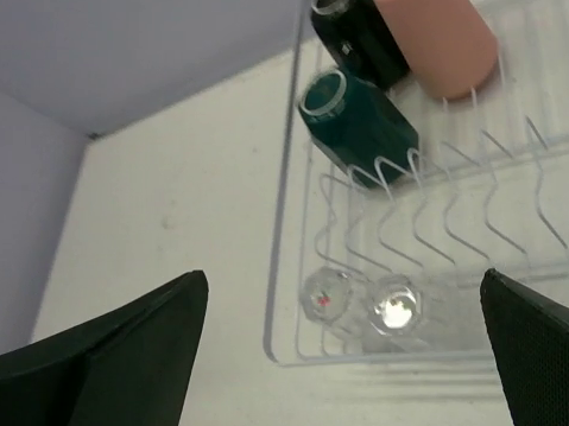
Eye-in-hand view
<question>With the gripper at the image centre, which of its sides is less likely to bump the salmon-pink tumbler, left or right?</question>
<answer>left</answer>
<question>If the gripper moved sideways into the salmon-pink tumbler, which side of the gripper, right or left, would lead into the contact, as the camera sees it?</question>
<answer>right</answer>
